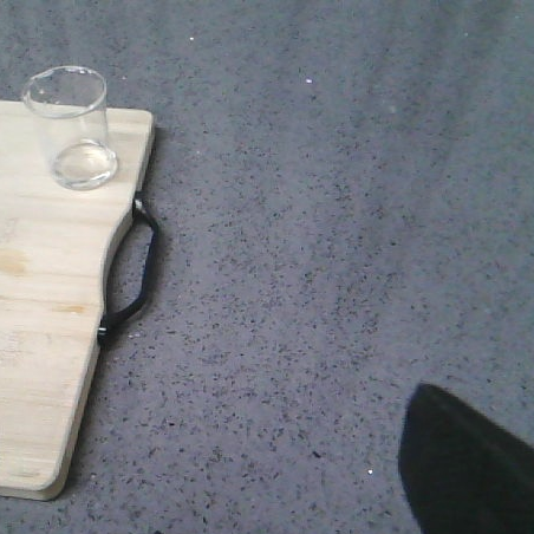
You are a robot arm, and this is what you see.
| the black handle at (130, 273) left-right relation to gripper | left |
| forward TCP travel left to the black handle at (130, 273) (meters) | 0.230 |
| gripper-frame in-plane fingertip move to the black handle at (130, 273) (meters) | left 0.044, then down 0.053 |
